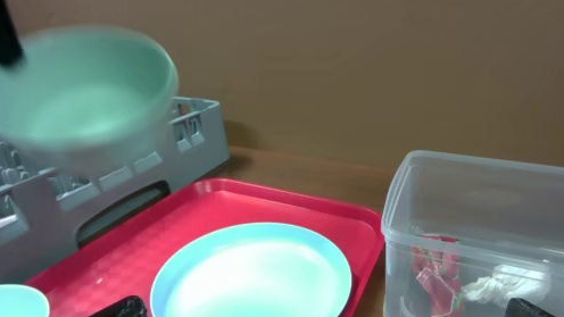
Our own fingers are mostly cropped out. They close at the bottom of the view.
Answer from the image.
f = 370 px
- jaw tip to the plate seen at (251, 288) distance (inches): 11
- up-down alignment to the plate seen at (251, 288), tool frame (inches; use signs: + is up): -7
